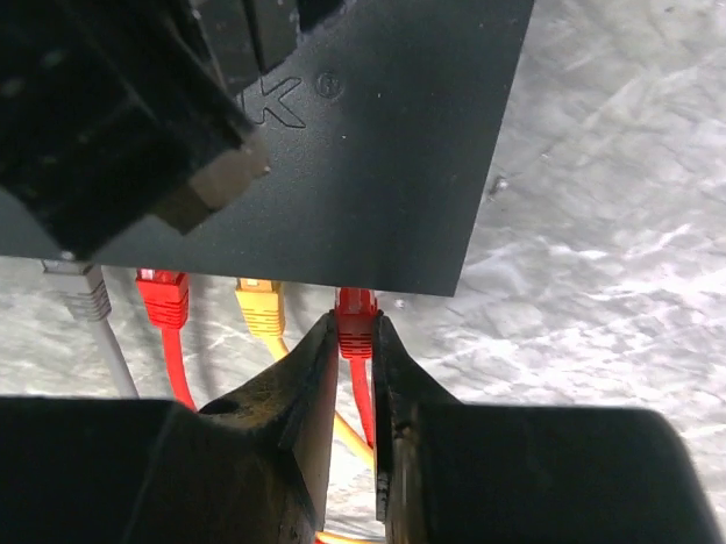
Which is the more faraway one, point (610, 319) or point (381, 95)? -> Point (610, 319) sits farther back.
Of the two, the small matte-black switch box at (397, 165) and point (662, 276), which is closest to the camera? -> That would be the small matte-black switch box at (397, 165).
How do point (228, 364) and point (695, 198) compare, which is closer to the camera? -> Point (695, 198) is nearer.
